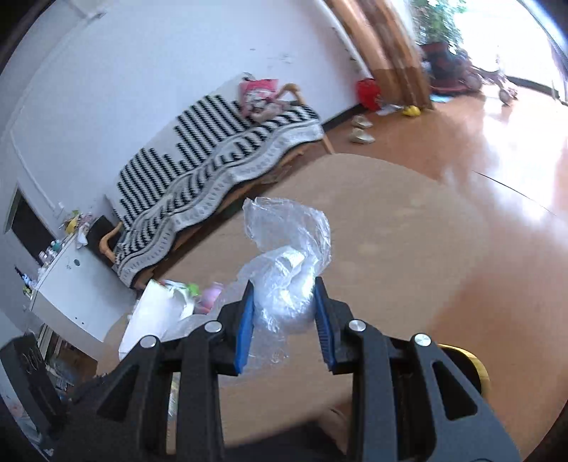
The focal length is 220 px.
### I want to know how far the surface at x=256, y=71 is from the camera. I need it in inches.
The camera is 60.8 inches from the surface at x=256, y=71.

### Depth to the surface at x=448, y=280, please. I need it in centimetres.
It's about 21.0 centimetres away.

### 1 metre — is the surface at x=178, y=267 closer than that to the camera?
yes

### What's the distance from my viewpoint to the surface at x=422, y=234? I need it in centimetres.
About 27.7 centimetres from the camera.

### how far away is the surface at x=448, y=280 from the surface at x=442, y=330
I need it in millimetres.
Somewhere around 65 millimetres.

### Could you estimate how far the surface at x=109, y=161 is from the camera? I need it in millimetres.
Estimated at 1391 millimetres.

